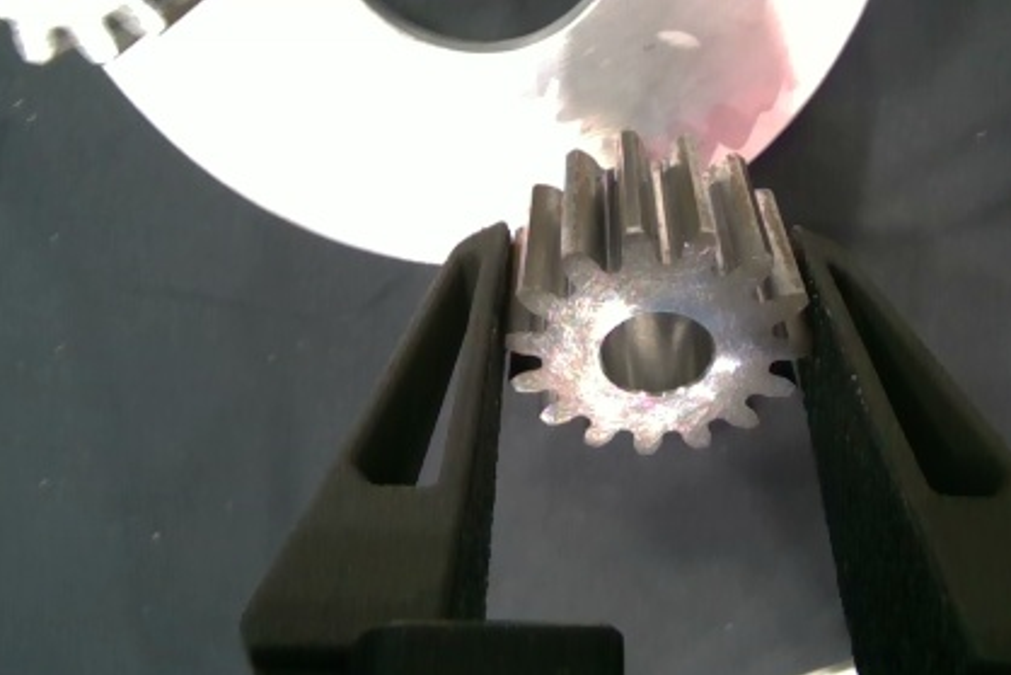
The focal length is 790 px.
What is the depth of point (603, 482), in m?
0.208
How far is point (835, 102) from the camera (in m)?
0.153
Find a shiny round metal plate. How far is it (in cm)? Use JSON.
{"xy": [390, 131], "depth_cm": 14.3}
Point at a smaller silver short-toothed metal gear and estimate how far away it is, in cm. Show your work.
Position in the image: (668, 354)
Edges: (646, 453), (675, 143)
Span in pixels = sqrt((675 - 646)^2 + (453 - 143)^2) = 311 px
Real span ≈ 4.9 cm
Distance = focal length * real span / span in pixels = 790 * 4.9 / 311 = 12.4 cm
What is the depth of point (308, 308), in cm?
17.0
